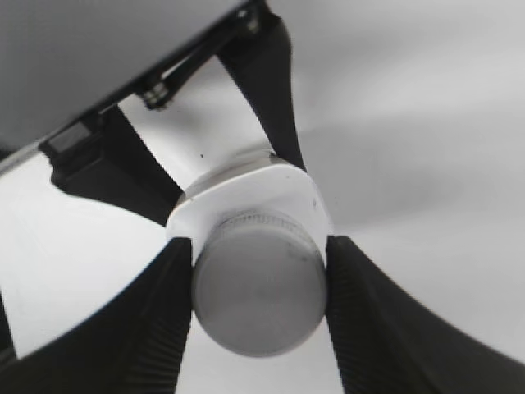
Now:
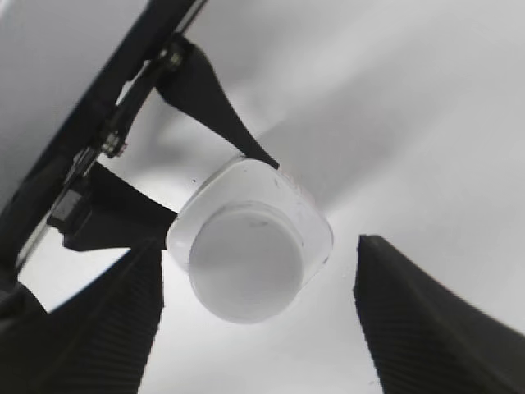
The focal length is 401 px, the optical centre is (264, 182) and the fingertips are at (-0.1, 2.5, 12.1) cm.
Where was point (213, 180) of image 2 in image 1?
[245, 173]
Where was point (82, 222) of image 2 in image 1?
[85, 164]
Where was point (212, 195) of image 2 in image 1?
[240, 190]
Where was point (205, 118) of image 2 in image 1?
[258, 101]
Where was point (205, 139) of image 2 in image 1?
[229, 117]
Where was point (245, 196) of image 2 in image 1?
[279, 207]
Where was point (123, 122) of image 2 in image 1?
[177, 76]
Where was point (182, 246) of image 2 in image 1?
[185, 230]
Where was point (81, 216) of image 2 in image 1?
[84, 157]
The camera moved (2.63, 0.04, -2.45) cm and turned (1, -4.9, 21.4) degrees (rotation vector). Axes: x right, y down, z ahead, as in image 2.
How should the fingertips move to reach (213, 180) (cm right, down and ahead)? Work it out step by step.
In image 1: (245, 173)
Lens distortion: small
Corrected for the turn = (245, 173) rotated by (-1, 4.9, -21.4) degrees = (278, 181)
Disparity in x = 278 - 213 = 65 px
Pixels from centre = 278 - 264 = 14 px
Depth = (focal length * move right - pixels from centre * move ahead) / disparity = (401 * 2.63 - 14 * (-2.45)) / 65 = (1054.63 - (-34.3)) / 65 = 1088.93 / 65 = 16.8 cm
Right of the camera = (x - centre x) * depth / focal length = (213 - 264) * 16.8 / 401 = -2.1 cm
Down from the camera = (y - centre y) * depth / focal length = (180 - 182) * 16.8 / 401 = -0.1 cm
Offset = (right, down, depth) - fingertips = (-2.1, -0.1, 16.8) - (-0.1, 2.5, 12.1) = (-2.0, -2.6, 4.7) cm
Is that point where the fingertips would close? no
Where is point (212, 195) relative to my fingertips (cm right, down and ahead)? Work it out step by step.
In image 1: (240, 190)
Lens distortion: small
Corrected for the turn = (240, 190) rotated by (-1, 4.9, -21.4) degrees = (279, 199)
Disparity in x = 279 - 212 = 67 px
Pixels from centre = 279 - 264 = 15 px
Depth = (focal length * move right - pixels from centre * move ahead) / disparity = (401 * 2.63 - 15 * (-2.45)) / 67 = (1054.63 - (-36.75)) / 67 = 1091.38 / 67 = 16.3 cm
Right of the camera = (x - centre x) * depth / focal length = (212 - 264) * 16.3 / 401 = -2.1 cm
Down from the camera = (y - centre y) * depth / focal length = (195 - 182) * 16.3 / 401 = 0.5 cm
Offset = (right, down, depth) - fingertips = (-2.1, 0.5, 16.3) - (-0.1, 2.5, 12.1) = (-2.0, -2.0, 4.2) cm
Is that point where the fingertips would close? no
